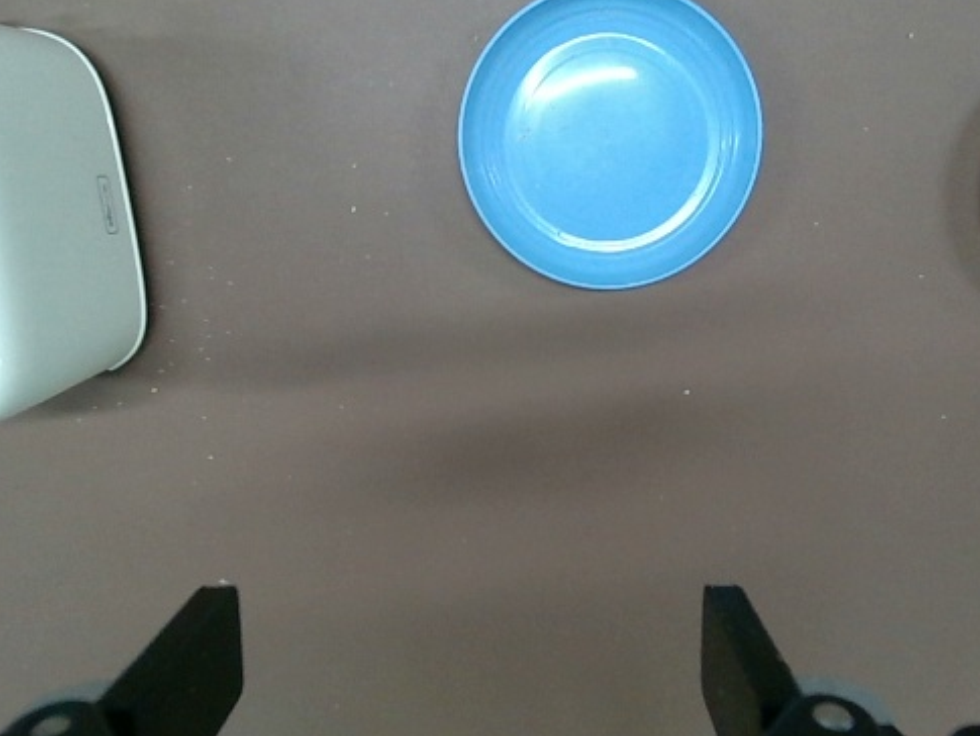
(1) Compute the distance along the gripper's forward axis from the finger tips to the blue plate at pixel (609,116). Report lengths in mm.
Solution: Estimated 375 millimeters.
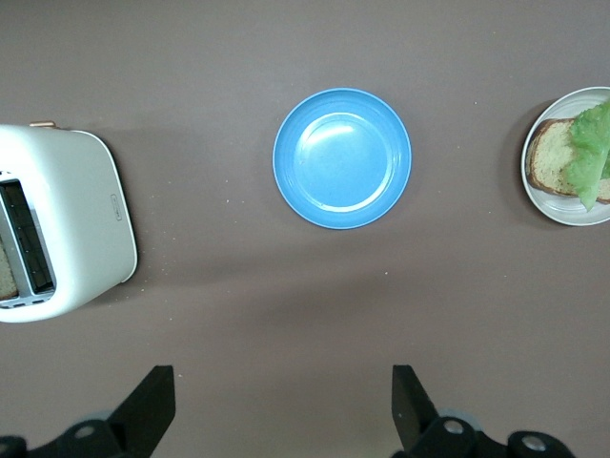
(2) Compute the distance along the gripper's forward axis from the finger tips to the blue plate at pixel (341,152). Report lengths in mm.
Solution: Estimated 392 millimeters.
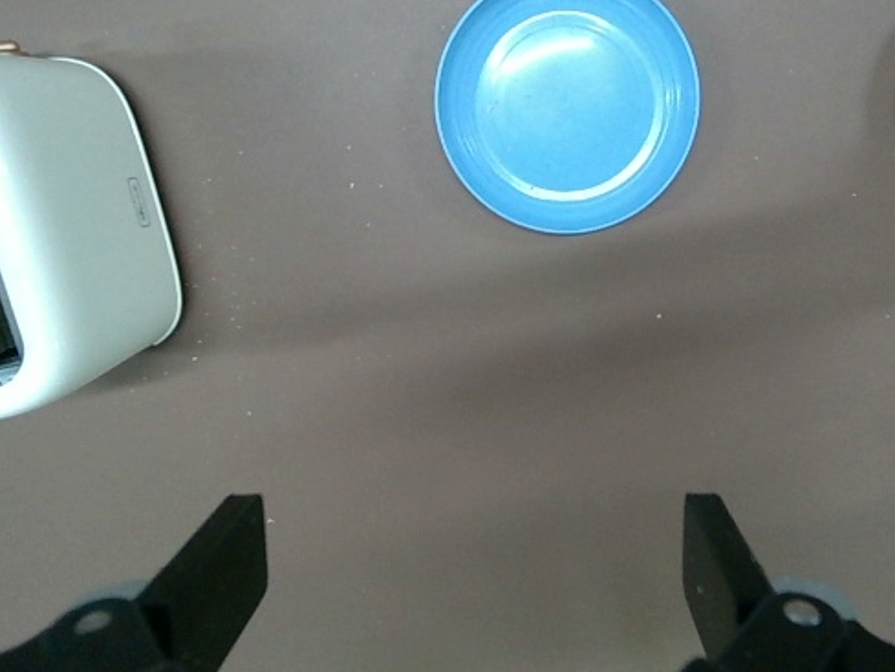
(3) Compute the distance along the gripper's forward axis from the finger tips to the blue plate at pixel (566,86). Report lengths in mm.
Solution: Estimated 395 millimeters.
